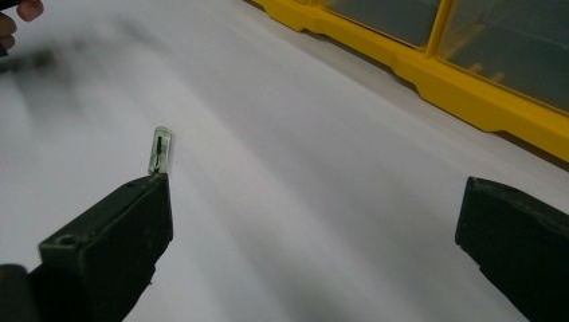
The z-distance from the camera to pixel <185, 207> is 7.2 inches.
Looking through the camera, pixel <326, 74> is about 9.7 inches away.
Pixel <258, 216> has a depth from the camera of 6.8 inches.
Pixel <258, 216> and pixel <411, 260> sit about 3.4 inches from each other.
